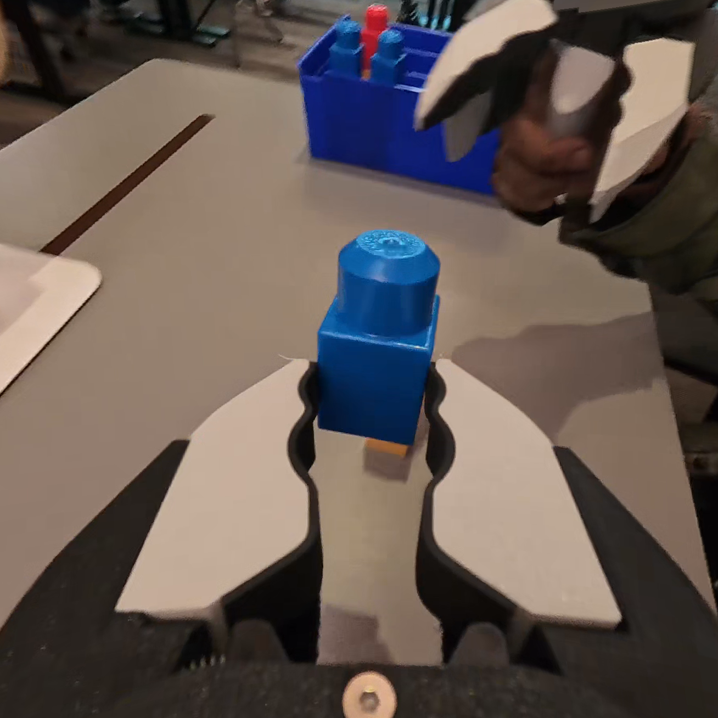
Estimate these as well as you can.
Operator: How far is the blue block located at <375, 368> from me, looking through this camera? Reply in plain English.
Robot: The camera is 12.1 cm from the blue block located at <375, 368>.
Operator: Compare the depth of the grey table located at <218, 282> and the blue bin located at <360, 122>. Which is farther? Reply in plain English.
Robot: The blue bin is farther.
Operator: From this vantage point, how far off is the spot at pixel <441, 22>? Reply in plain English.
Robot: The spot at pixel <441, 22> sits about 252.0 cm away.
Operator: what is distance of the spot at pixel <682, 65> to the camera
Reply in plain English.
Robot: 19.2 cm.
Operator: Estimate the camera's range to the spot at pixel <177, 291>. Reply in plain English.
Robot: Somewhere near 42.2 cm.
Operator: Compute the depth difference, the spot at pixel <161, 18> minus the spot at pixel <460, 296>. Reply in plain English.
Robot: The spot at pixel <161, 18> is farther by 273.1 cm.
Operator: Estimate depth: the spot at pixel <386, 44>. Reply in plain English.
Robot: 50.7 cm or so.
